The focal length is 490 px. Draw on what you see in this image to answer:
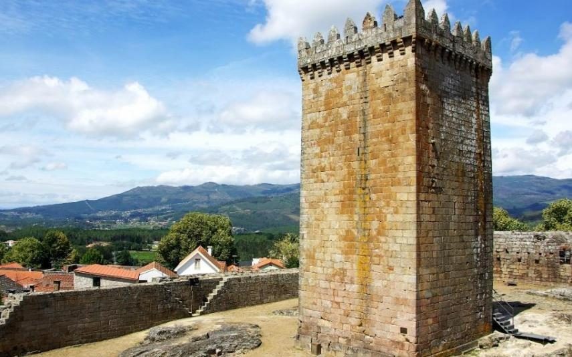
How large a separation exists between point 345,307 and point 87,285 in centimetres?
2535

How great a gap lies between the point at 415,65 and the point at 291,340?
874cm

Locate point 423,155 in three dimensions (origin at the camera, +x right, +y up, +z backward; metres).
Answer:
(3.42, 0.57, -12.26)

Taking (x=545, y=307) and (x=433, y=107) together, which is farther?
(x=545, y=307)

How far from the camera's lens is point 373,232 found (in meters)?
12.7

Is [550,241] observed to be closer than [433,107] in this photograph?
No

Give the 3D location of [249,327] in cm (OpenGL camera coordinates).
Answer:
(-122, -493, -1634)

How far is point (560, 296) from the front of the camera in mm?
19297

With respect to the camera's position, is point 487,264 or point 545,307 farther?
point 545,307

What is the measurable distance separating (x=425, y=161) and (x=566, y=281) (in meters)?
13.7

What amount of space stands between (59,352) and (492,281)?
13.1 meters

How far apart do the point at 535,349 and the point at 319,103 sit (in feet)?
29.1

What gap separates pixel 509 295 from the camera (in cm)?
2048

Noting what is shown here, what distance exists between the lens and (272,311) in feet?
65.2

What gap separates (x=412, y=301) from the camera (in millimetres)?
11844

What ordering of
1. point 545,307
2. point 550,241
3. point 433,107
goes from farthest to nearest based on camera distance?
1. point 550,241
2. point 545,307
3. point 433,107

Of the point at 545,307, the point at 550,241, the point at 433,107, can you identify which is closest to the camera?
the point at 433,107

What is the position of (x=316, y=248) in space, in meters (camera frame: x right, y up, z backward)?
(0.87, -2.01, -14.20)

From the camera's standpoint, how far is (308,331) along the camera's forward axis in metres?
14.2

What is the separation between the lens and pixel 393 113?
12547 mm

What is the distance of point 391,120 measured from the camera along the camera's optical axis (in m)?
12.6

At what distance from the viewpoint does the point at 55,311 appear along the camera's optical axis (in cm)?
1495

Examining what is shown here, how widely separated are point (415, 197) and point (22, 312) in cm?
1151
